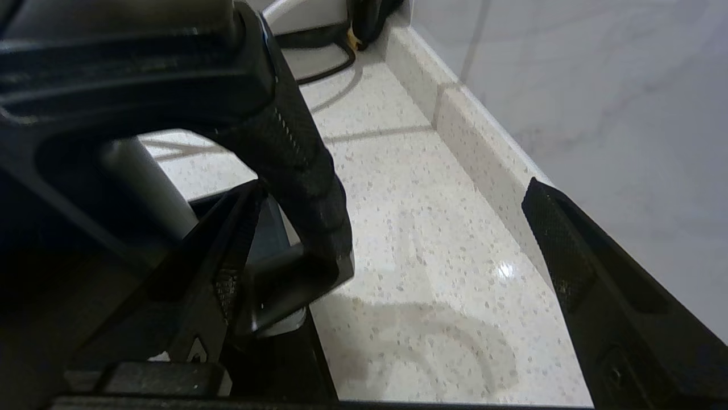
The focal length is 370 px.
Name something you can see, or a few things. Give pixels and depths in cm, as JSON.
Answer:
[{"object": "kettle handle", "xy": [296, 165], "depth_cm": 10.6}, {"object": "wall", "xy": [597, 85], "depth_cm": 18.4}]

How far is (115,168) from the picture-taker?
0.093 meters

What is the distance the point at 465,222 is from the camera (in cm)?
27.6

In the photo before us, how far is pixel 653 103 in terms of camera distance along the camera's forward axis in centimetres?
16.0

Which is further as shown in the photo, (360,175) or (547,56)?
(360,175)

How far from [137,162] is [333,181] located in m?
0.059

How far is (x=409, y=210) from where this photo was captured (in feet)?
0.926

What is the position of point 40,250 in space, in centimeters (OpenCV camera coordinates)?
(-7.8, 1.0, 8.6)

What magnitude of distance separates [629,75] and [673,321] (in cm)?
14.3

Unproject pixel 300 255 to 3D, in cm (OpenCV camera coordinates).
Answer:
(-3.0, 2.2, 16.9)

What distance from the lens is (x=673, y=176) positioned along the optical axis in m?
0.161

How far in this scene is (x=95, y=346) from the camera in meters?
0.062

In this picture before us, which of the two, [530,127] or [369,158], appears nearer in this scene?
[530,127]

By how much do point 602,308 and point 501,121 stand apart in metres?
0.206

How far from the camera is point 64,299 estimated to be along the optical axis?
95 millimetres

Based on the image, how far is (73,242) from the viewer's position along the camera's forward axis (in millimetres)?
90

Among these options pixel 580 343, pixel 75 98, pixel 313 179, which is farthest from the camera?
pixel 313 179

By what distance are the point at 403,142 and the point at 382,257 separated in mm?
113
